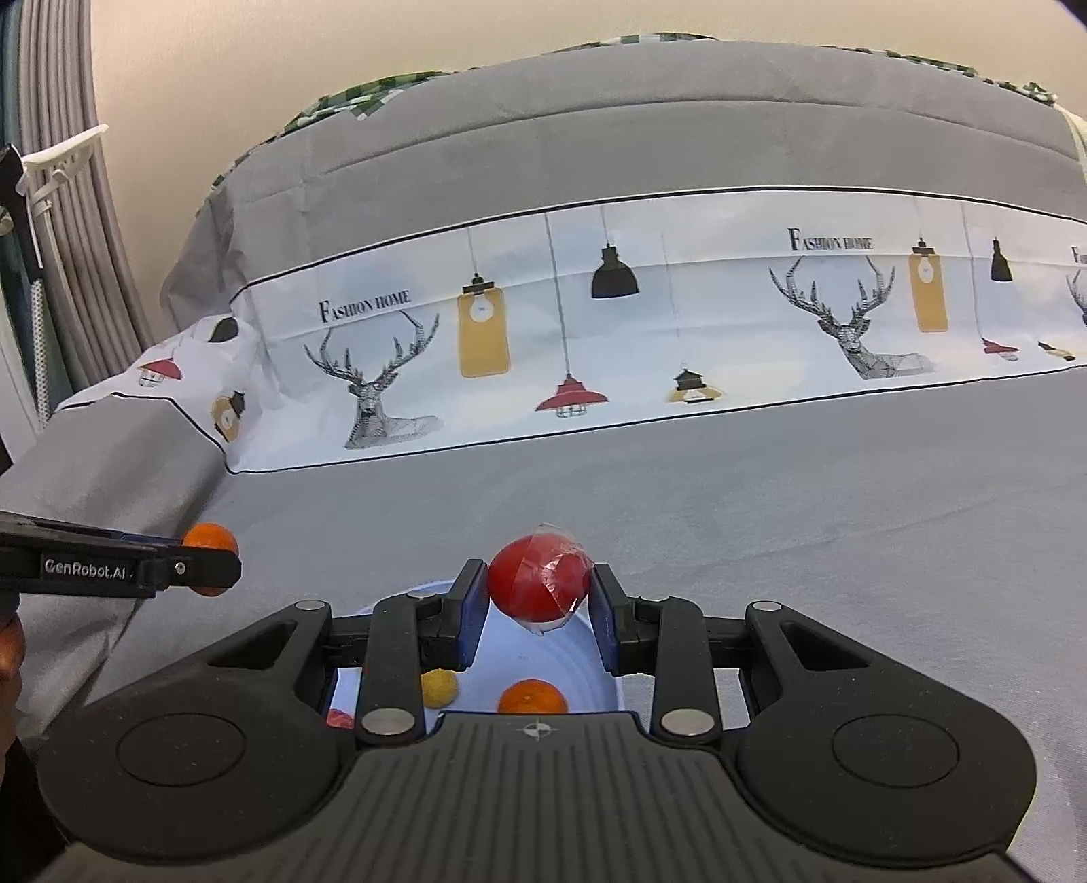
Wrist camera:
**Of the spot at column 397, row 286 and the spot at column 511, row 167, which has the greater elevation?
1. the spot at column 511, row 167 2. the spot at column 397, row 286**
1

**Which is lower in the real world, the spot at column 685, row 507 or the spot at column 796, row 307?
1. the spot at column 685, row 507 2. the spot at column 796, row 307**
1

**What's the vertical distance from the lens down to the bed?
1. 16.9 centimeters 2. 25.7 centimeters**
2

